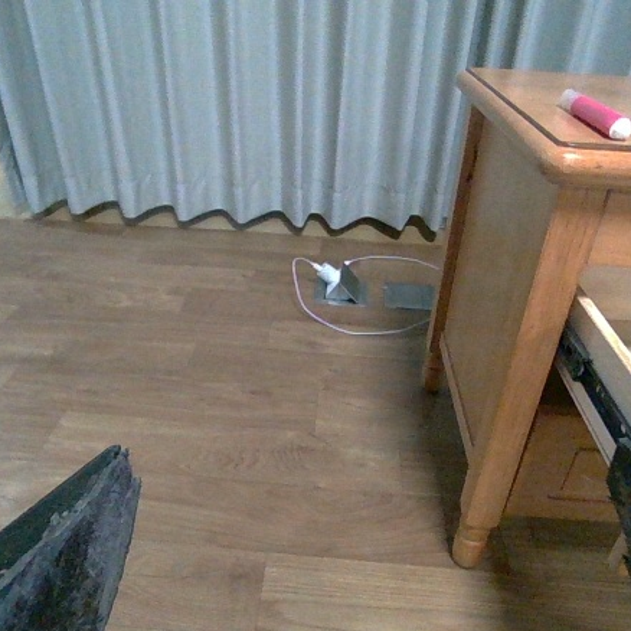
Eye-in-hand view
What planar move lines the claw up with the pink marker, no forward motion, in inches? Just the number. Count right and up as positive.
8, 0

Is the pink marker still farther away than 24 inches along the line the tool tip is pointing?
no

